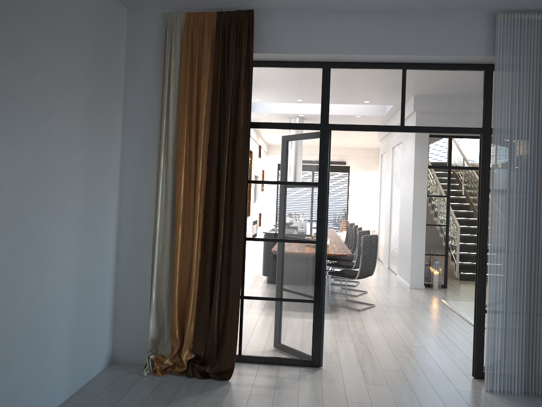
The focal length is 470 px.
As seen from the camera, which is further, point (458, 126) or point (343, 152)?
point (343, 152)

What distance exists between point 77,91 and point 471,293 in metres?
7.00

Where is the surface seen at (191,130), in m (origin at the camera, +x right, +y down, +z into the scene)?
(-0.68, -0.52, 3.98)

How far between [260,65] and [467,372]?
3292 mm

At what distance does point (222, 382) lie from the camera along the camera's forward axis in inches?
146

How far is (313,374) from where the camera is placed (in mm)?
3959

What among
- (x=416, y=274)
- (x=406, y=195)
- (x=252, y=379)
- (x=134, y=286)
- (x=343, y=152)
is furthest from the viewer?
(x=343, y=152)

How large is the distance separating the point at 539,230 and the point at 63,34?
3.82m

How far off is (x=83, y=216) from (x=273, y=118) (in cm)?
179

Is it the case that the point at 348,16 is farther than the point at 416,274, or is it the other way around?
the point at 416,274

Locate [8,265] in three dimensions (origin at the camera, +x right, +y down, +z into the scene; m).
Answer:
(-1.47, 0.41, 2.62)

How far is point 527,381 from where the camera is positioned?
3.74m

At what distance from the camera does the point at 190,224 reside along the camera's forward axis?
3.95 m

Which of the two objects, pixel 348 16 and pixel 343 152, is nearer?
pixel 348 16

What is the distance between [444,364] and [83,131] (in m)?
3.72

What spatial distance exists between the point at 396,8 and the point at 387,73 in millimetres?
535

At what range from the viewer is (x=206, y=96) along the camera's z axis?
3.95 meters

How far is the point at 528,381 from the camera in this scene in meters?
3.74

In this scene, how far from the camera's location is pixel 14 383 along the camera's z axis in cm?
271

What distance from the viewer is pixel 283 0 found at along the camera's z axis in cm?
380

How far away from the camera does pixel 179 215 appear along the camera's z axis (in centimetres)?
391

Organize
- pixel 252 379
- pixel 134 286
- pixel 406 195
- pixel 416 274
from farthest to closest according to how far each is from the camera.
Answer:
pixel 406 195
pixel 416 274
pixel 134 286
pixel 252 379

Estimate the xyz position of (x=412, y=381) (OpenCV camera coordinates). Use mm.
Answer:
(1173, 1579, 3903)
